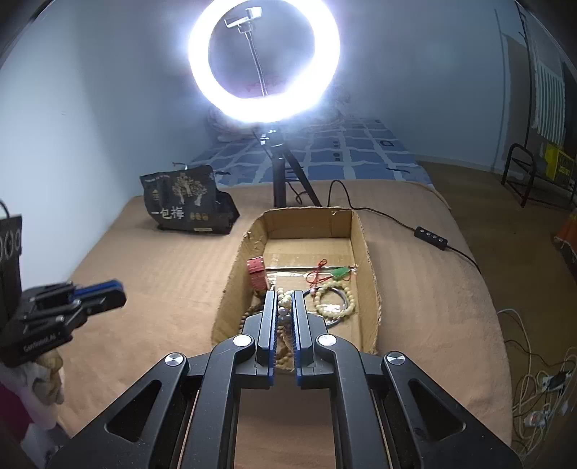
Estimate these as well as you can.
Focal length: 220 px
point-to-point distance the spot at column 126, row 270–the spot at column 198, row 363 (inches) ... 18
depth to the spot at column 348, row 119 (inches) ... 50
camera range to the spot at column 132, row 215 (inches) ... 24
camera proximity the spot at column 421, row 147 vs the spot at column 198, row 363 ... spot at column 198, row 363
